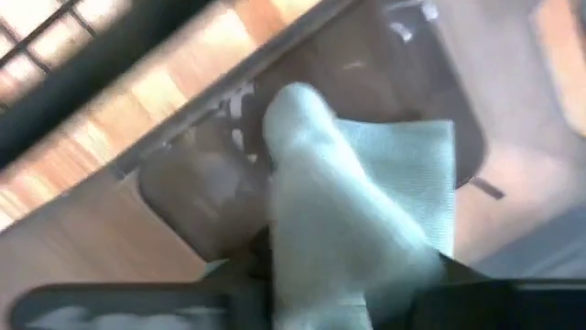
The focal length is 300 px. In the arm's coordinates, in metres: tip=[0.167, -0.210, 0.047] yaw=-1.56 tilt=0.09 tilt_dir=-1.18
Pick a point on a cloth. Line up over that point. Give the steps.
Cloth: at (352, 196)
Where the gripper would land: (328, 217)
Offset right in the image ≈ 0.004 m
Offset up in the image ≈ 0.015 m
Image right, in the arm's axes = (cos(yaw), sin(yaw)) = (cos(-1.56), sin(-1.56)) = (0.011, -1.000)
Image up, in the arm's axes = (-sin(yaw), cos(yaw)) = (1.000, 0.011)
Move = offset right × image right + offset up × image up = 0.004 × (0.011, -1.000) + 0.015 × (1.000, 0.011) = (0.015, -0.004) m
New position = tip + move = (0.167, -0.210) + (0.015, -0.004) = (0.182, -0.214) m
Length of the move = √(0.015² + (-0.004)²) = 0.016 m
Lined up to begin with (within 0.02 m)? 0.016 < 0.02, so yes
